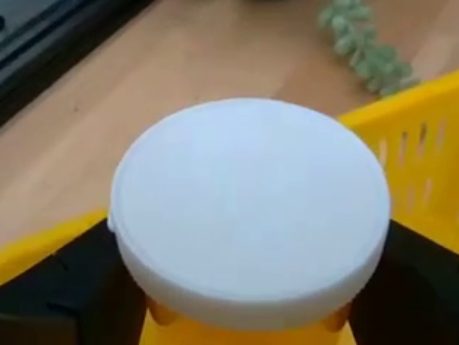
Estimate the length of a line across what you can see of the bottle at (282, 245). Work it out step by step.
Real size: about 3.7 cm
Endpoints: (119, 245), (382, 245)
Size in the image = 382 - 119 = 263 px
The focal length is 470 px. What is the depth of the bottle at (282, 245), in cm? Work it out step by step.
Distance from the camera = focal length * real size / size in the image = 470 * 3.7 / 263 = 6.6 cm
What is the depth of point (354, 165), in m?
0.073
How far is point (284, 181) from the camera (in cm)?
7.1
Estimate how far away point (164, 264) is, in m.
0.063
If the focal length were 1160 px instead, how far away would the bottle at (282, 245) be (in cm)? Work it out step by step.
Distance from the camera = focal length * real size / size in the image = 1160 * 3.7 / 263 = 16.3 cm
